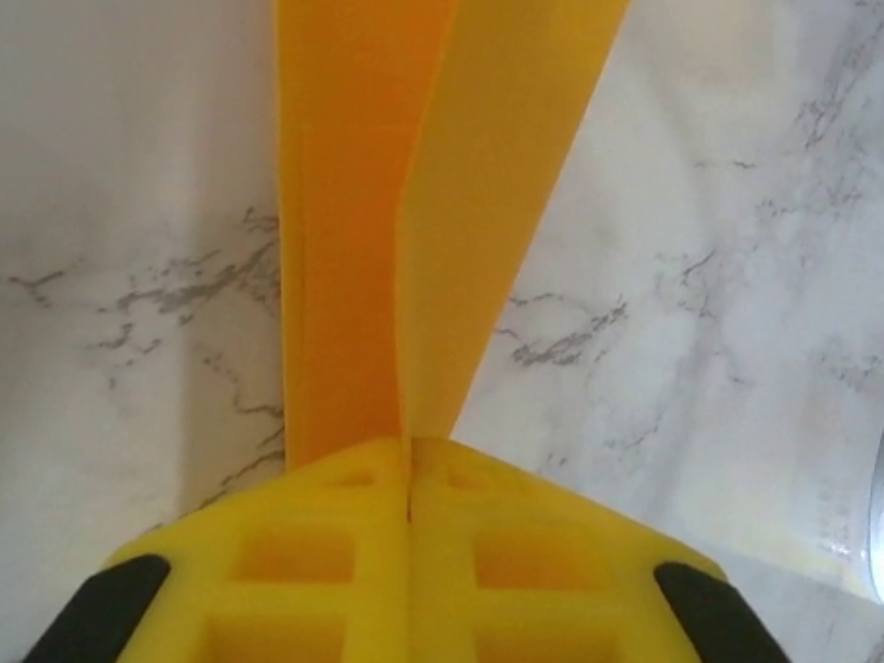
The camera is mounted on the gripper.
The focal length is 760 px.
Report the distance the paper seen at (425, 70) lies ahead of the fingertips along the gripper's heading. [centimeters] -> 2.1 cm.
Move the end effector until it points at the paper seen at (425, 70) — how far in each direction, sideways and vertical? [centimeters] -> Right by 0.1 cm; up by 4.6 cm.
